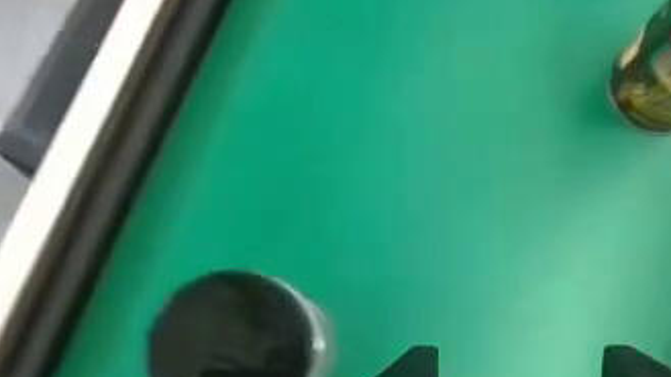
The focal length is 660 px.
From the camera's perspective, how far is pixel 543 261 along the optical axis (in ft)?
0.964

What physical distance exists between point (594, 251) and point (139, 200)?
0.671 feet

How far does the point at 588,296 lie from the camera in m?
0.289

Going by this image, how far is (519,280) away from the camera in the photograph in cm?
29.3

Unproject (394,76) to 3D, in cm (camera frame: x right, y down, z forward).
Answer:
(2.9, -5.2, 31.6)

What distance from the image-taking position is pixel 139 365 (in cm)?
29.0

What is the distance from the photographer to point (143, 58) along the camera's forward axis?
30.7 cm

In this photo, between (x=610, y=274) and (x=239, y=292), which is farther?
(x=610, y=274)

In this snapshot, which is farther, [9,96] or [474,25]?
[9,96]

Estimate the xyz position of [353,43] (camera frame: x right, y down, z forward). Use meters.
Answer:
(0.010, -0.067, 0.320)

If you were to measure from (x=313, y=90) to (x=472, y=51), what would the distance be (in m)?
0.078

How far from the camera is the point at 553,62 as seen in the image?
316mm

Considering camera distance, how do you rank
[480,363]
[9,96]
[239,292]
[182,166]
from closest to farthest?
[239,292] < [480,363] < [182,166] < [9,96]

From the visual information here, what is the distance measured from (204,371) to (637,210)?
216 millimetres

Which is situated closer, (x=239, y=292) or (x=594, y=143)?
(x=239, y=292)

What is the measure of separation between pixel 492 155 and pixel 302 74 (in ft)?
0.310

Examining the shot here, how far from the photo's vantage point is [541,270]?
293mm

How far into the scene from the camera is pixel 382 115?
12.28 inches

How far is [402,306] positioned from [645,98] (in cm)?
14.3

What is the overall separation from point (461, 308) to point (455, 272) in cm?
1.7

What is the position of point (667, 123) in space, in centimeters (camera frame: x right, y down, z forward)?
(15.5, -3.2, 29.1)

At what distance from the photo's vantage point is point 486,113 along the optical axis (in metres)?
0.311

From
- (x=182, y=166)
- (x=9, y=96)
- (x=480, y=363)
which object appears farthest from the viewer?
(x=9, y=96)
